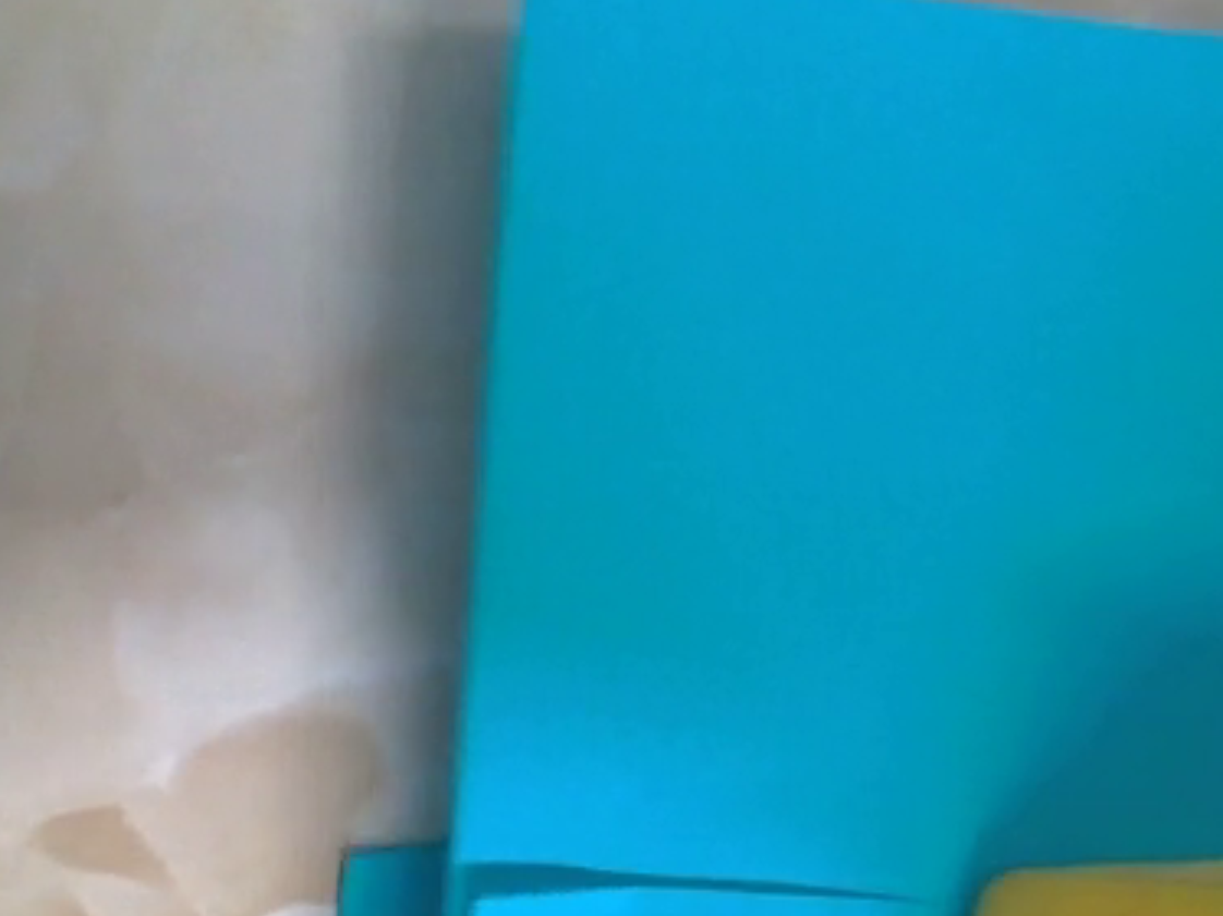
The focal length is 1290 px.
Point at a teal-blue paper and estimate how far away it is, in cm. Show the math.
Pixel: (936, 433)
Endpoints: (899, 893), (969, 6)
Size in the image = sqrt((969 - 899)^2 + (893 - 6)^2) = 890 px
Real size ≈ 9.8 cm
Distance from the camera = focal length * real size / size in the image = 1290 * 9.8 / 890 = 14.2 cm
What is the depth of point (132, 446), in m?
0.137
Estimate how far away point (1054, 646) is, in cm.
14.5
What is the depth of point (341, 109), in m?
0.144
